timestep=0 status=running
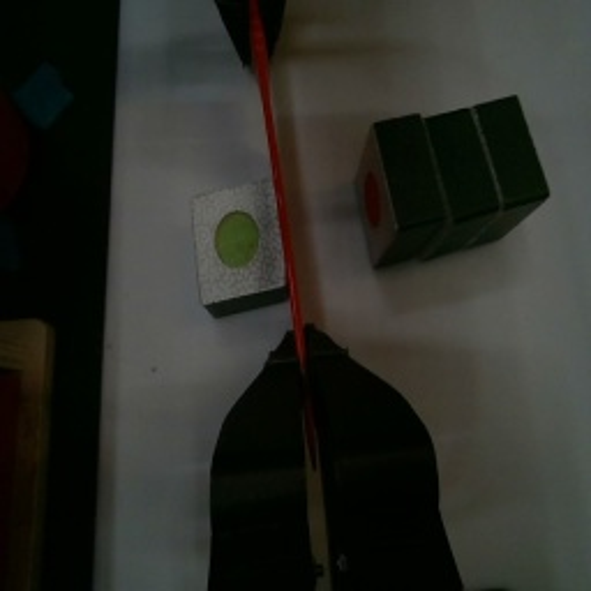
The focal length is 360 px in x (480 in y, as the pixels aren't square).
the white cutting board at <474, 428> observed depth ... 0.15 m
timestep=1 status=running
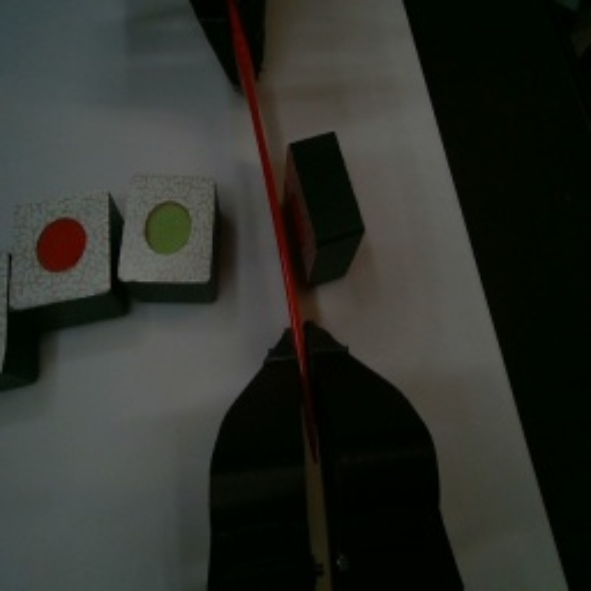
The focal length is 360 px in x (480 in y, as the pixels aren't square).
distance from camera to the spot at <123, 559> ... 0.12 m
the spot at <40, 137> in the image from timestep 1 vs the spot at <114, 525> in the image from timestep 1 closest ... the spot at <114, 525> in the image from timestep 1
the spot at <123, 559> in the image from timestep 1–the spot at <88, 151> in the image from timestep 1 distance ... 0.12 m
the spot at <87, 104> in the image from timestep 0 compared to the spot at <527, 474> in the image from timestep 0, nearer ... the spot at <527, 474> in the image from timestep 0
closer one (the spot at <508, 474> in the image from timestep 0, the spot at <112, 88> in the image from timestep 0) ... the spot at <508, 474> in the image from timestep 0
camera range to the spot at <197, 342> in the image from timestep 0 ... 0.15 m
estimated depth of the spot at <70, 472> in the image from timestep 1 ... 0.12 m
